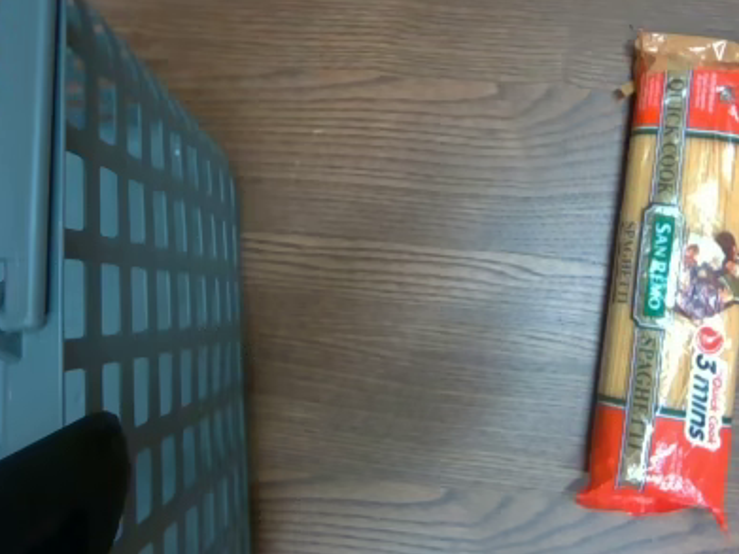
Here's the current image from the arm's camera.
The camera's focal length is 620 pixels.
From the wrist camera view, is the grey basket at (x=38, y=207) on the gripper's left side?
Yes
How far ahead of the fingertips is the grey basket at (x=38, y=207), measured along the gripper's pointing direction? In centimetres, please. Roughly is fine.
Approx. 8 centimetres
